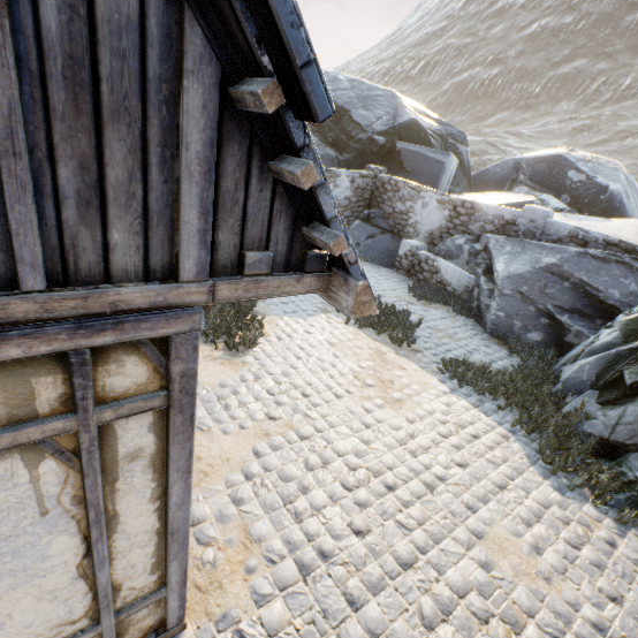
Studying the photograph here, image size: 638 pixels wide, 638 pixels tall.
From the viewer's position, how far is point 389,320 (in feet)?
29.1

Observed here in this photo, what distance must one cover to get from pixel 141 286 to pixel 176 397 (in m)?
0.69

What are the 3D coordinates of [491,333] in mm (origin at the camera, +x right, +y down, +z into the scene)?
(4575, 367, 9630)

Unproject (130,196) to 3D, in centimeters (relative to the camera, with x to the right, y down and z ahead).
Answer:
(-78, -51, 154)

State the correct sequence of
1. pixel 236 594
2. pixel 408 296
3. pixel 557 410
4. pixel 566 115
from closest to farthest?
pixel 236 594, pixel 557 410, pixel 408 296, pixel 566 115

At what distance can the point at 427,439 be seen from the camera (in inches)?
226

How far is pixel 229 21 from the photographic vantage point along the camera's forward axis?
133 cm

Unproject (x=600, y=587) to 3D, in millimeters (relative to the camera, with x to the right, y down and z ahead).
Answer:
(3125, 2971, 4092)

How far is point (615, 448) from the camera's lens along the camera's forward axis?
233 inches

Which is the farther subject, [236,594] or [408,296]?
[408,296]

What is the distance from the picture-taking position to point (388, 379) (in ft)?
23.0

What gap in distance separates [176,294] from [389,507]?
3982 mm

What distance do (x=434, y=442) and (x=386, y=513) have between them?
161 cm

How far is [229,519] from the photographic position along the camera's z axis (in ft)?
13.5

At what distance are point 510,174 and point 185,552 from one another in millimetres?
22025

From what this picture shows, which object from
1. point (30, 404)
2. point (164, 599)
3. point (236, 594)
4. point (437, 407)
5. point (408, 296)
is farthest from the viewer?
point (408, 296)

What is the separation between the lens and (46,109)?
4.18ft

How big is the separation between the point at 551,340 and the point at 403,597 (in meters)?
7.66

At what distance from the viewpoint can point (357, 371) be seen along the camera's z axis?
708 centimetres

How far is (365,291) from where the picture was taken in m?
2.22

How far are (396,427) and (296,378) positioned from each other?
6.22 feet

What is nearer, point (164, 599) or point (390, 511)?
point (164, 599)

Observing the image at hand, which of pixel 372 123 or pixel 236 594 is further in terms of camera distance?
pixel 372 123
